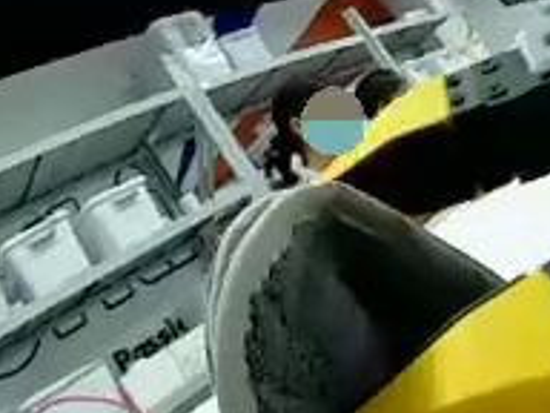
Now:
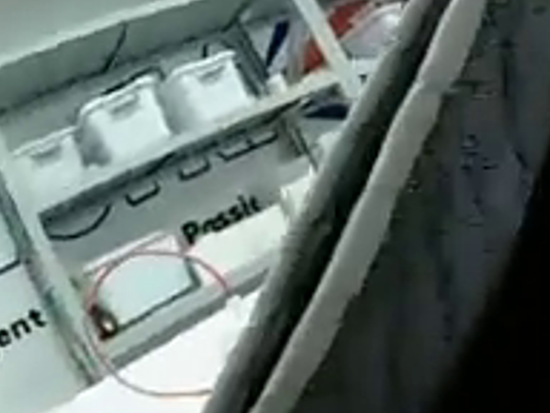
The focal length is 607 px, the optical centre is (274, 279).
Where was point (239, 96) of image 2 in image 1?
[154, 219]
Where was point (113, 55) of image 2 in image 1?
[27, 190]
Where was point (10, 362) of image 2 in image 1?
out of view
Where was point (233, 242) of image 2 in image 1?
[164, 365]
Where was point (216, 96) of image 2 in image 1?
[131, 221]
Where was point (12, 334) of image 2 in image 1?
out of view
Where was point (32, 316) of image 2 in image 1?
out of view
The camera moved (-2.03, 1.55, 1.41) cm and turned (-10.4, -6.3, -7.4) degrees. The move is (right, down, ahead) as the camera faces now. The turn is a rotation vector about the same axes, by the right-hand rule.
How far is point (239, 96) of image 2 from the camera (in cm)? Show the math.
Same point in image 1: (154, 219)
Lens distortion: too large to triangulate
Depth ≈ 237.9 cm
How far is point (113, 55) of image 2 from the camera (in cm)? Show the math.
Same point in image 1: (27, 190)
Lens distortion: too large to triangulate
Depth ≈ 248.1 cm
